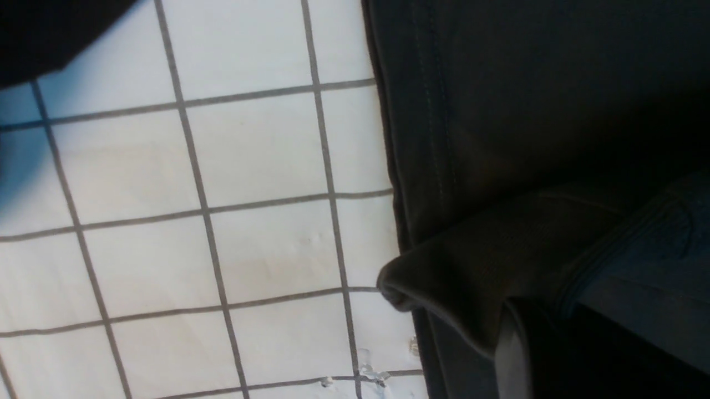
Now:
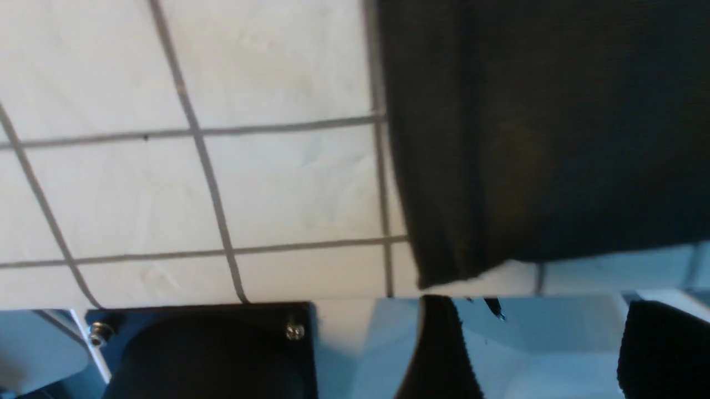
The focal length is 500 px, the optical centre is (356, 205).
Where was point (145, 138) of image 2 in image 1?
out of view
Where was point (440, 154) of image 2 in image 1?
out of view
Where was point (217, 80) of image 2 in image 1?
out of view
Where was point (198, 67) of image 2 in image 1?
out of view
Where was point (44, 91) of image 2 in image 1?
out of view
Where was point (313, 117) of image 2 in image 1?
out of view
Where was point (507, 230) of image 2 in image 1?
out of view
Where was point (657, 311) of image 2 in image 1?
on the gripper
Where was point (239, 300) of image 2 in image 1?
out of view
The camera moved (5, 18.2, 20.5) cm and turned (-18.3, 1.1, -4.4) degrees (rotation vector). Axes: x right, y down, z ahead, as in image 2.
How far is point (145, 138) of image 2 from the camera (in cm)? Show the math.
In image 1: out of view, so can't triangulate
Estimated depth ≈ 13.9 cm
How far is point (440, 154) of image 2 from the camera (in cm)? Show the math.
In image 1: out of view, so can't triangulate
Estimated depth ≈ 13.8 cm
